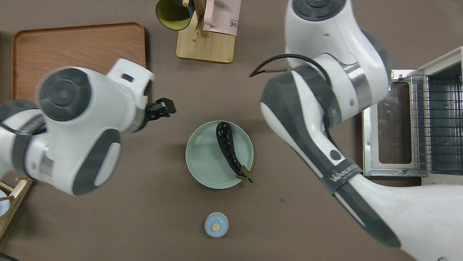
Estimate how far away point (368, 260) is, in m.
0.82
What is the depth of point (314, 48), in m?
0.42
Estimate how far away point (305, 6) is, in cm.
38.6
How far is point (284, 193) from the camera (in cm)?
84.2
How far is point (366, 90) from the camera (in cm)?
39.0
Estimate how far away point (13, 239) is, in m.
0.81
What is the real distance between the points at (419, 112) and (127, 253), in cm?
86.3
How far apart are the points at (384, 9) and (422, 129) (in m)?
0.36
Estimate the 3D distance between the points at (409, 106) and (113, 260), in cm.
89.3
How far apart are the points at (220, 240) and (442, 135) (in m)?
0.66
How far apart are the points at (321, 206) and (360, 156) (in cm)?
17.1
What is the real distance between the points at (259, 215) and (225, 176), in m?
0.14
